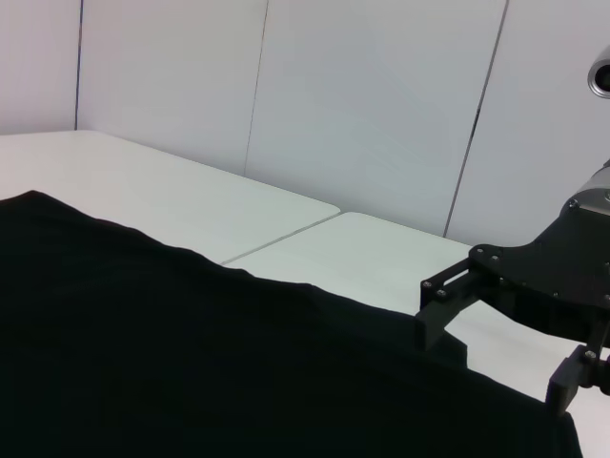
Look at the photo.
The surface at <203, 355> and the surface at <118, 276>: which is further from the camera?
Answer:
The surface at <118, 276>
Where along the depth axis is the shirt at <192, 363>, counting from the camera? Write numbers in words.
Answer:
Forty-five centimetres
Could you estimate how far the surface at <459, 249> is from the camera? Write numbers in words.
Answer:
Eighty-five centimetres
